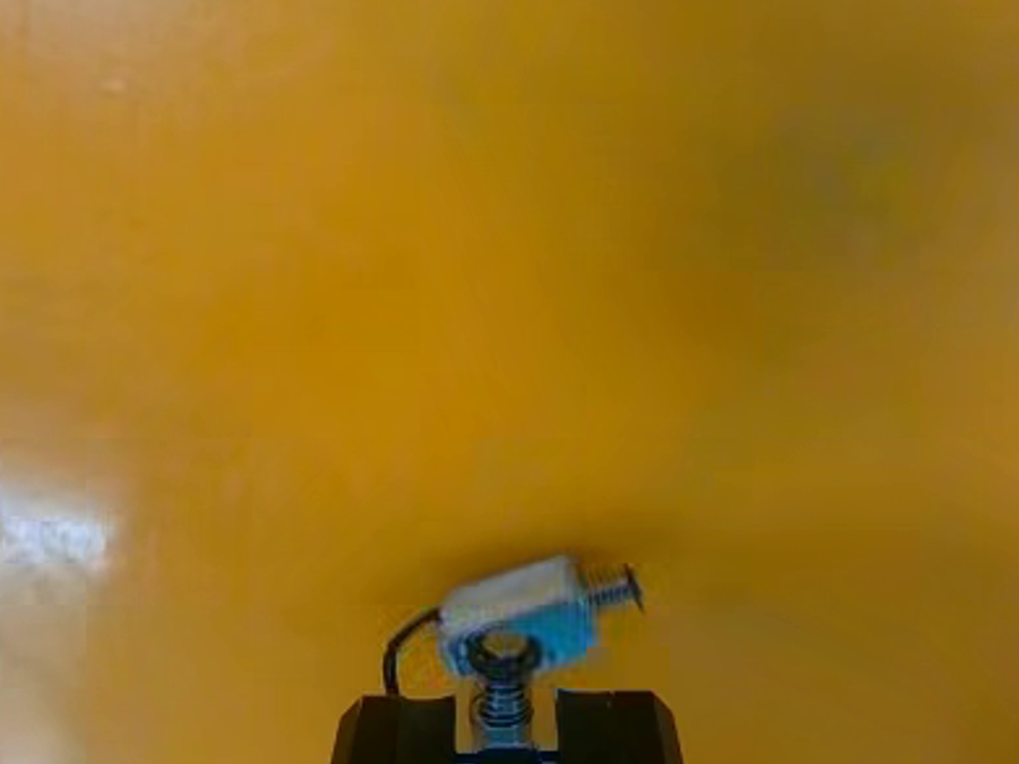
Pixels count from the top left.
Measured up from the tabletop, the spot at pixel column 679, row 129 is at zero centimetres.
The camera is thirteen centimetres above the tabletop.
